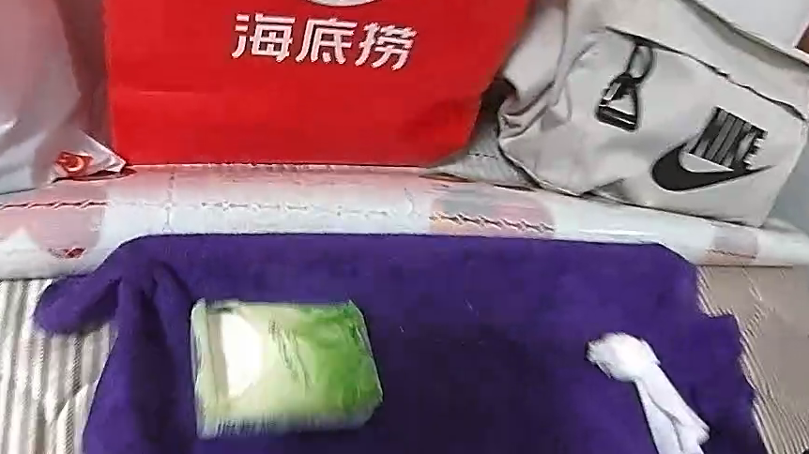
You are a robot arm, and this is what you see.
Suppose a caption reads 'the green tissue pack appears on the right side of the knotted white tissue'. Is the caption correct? No.
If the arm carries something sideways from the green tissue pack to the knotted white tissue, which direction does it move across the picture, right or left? Right.
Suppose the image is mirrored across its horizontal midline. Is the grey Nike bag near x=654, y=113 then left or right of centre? Right.
